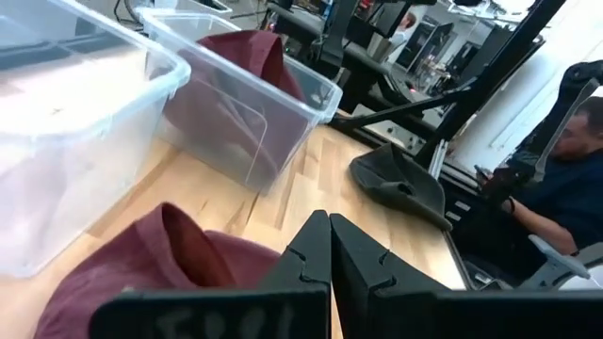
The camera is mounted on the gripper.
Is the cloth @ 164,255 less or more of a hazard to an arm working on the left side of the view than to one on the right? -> more
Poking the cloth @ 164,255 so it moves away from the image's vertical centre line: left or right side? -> right
